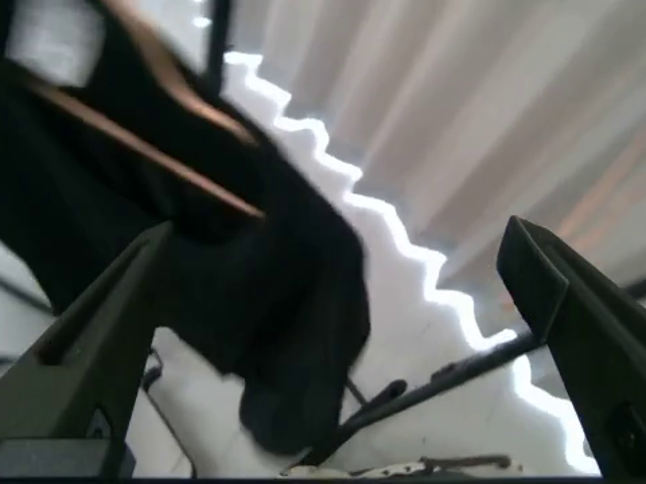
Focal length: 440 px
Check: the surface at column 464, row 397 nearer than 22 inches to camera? No.
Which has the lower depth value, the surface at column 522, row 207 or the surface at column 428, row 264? surface at column 522, row 207
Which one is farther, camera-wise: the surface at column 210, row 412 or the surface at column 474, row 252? surface at column 474, row 252
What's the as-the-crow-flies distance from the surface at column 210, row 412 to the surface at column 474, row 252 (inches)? 31.2
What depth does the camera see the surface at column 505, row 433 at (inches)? 46.3
